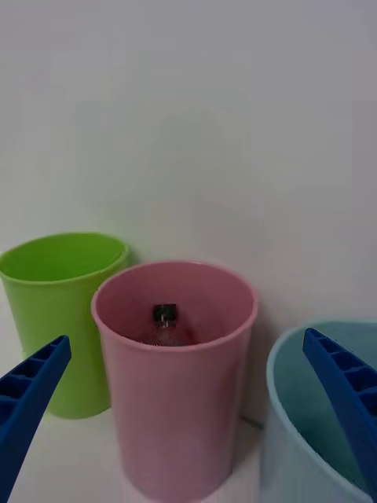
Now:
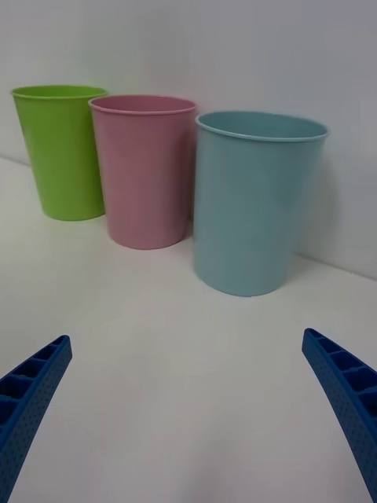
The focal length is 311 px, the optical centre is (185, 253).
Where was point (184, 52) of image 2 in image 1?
[235, 216]
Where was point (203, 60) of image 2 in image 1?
[264, 230]
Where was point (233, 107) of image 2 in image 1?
[311, 296]
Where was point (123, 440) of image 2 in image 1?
out of view
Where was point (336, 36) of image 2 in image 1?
out of view
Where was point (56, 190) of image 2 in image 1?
hidden
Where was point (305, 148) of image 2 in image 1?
out of view
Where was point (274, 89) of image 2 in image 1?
out of view
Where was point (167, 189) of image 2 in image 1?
[210, 431]
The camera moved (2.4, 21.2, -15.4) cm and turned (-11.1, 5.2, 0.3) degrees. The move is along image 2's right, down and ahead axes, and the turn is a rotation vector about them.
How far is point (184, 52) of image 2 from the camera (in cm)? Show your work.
In image 1: (235, 216)
Lens distortion: too large to triangulate
Depth by eye ≈ 48.3 cm
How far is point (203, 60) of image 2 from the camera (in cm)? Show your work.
In image 1: (264, 230)
Lens distortion: too large to triangulate
Depth by eye ≈ 47.4 cm
